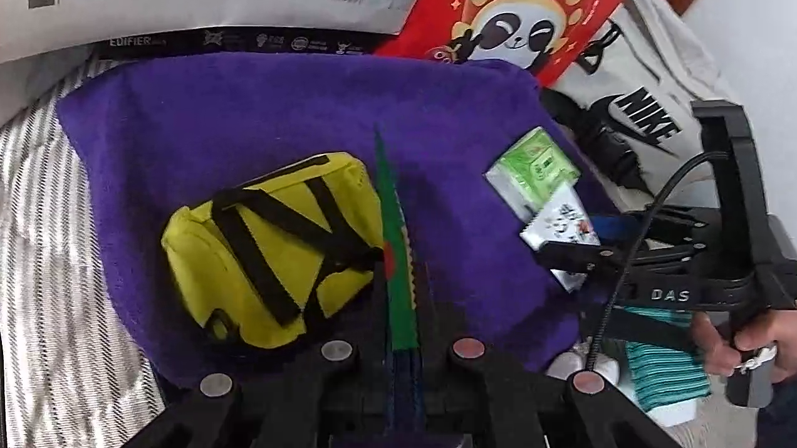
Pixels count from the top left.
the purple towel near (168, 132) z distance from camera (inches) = 6.5
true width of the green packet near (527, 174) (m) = 0.046
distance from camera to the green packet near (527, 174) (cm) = 26.0
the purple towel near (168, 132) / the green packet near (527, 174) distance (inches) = 8.9
